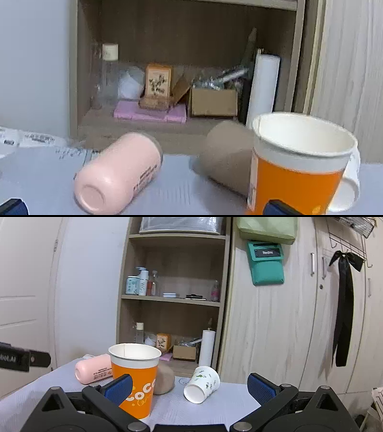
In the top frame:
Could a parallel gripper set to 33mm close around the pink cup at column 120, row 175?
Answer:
no
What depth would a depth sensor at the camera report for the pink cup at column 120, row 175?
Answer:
362mm
